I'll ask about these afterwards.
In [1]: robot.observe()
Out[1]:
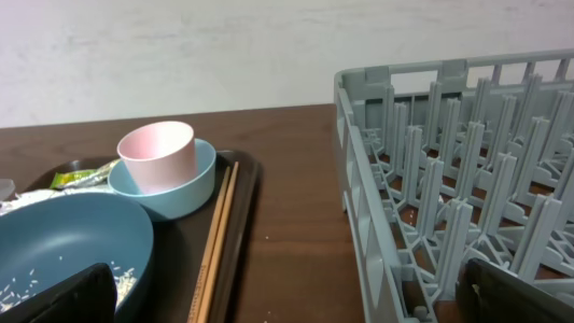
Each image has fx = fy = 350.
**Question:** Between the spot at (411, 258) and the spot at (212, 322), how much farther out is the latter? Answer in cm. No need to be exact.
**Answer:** Estimated 8 centimetres.

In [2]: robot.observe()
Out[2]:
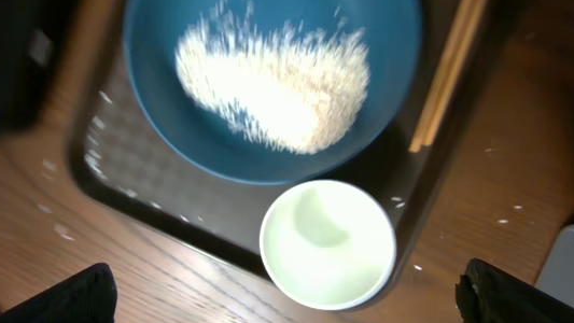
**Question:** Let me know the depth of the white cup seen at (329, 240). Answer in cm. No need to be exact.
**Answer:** It's roughly 27 centimetres from the lens.

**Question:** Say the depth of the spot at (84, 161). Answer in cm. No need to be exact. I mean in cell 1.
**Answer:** Looks like 49 centimetres.

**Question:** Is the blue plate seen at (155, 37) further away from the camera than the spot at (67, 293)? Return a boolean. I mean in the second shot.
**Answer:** true

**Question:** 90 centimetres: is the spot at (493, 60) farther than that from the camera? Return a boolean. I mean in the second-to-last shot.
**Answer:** false

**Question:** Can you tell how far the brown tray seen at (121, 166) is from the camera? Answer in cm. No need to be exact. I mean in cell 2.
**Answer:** Estimated at 30 centimetres.

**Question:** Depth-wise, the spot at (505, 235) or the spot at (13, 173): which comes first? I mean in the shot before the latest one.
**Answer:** The spot at (505, 235) sits closer.

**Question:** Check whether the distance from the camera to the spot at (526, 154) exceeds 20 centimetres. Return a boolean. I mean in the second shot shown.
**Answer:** true

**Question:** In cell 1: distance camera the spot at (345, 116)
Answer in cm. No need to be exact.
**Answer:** Roughly 34 centimetres from the viewpoint.

